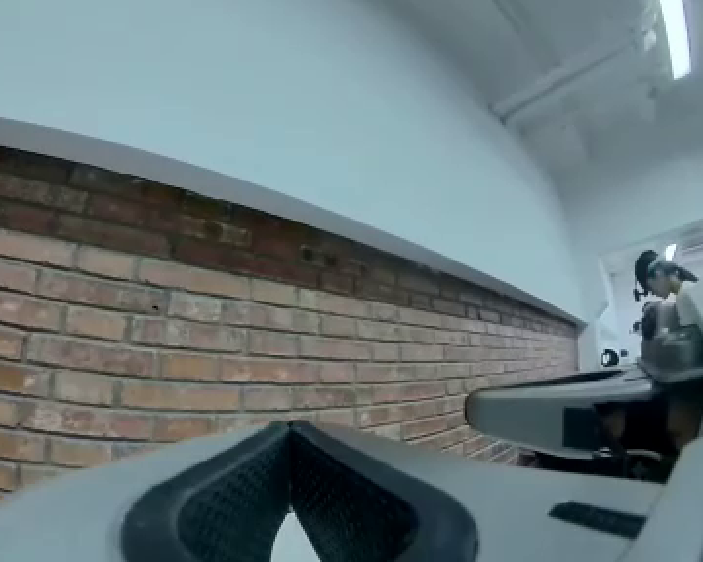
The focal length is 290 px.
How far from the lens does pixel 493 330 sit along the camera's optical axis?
137.6 centimetres

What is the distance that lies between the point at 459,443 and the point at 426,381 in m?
0.32

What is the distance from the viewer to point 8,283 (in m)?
0.30

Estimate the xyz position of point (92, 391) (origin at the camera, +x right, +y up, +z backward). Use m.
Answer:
(-0.438, -0.201, -0.370)

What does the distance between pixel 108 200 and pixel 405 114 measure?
1.02 meters

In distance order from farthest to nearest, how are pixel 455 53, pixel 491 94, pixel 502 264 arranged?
pixel 491 94 > pixel 455 53 > pixel 502 264

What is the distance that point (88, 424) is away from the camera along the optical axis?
0.35 m

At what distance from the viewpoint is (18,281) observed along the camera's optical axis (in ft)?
1.02

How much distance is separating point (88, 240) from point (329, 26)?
108.8 centimetres

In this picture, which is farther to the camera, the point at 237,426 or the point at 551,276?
the point at 551,276

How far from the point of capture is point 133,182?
493mm

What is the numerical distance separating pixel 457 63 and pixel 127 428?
2.50 m

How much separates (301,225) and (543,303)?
1.62 m

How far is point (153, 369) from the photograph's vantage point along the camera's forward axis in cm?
45.2

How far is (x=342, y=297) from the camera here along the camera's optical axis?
0.80 meters

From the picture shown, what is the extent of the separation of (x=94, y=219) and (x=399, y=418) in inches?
36.58

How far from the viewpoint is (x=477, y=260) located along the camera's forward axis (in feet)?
3.62

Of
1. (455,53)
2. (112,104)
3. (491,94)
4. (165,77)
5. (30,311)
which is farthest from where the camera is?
(491,94)

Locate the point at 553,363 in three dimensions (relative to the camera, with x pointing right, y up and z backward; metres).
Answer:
(1.490, -0.592, -2.004)

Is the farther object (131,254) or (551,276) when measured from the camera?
(551,276)

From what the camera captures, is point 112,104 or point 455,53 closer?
point 112,104

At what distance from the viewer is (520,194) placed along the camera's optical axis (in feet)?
5.85

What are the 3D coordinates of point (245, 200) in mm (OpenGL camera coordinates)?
(-224, 177, -589)
